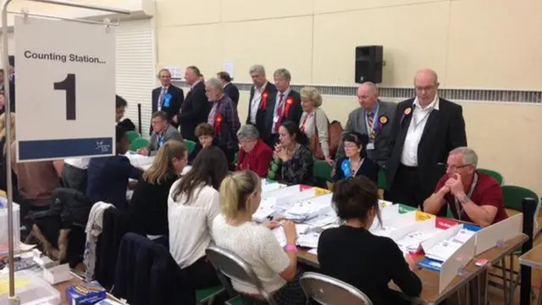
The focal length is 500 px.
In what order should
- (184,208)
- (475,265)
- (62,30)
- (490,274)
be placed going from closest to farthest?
(62,30)
(475,265)
(184,208)
(490,274)

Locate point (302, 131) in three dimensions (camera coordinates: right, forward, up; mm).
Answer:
(324, 5141, 212)

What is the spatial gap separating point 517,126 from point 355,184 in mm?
3239

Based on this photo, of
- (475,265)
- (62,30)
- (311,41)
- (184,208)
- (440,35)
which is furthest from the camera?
(311,41)

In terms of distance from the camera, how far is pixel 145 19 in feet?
30.2

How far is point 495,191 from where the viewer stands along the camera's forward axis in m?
3.04

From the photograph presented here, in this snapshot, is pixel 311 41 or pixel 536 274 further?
pixel 311 41

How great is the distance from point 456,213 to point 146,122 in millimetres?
7317

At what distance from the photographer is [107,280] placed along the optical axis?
295cm

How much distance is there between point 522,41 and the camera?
4715mm

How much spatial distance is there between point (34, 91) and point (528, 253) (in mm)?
2311

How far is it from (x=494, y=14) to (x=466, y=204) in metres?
2.67

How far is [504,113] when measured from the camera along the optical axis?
4938mm

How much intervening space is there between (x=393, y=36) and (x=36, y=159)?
490 cm

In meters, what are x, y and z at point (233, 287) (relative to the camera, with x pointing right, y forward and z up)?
(-0.20, 2.62, -0.70)

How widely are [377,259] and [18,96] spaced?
1465 mm

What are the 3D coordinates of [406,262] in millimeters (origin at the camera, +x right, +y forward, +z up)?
(623, 2305, -502)

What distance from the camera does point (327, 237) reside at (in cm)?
224

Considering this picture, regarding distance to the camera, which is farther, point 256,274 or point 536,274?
point 536,274

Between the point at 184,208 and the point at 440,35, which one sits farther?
the point at 440,35

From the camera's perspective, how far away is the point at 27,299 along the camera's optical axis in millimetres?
1834

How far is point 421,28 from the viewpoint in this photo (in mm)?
5484

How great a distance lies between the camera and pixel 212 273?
2.88m
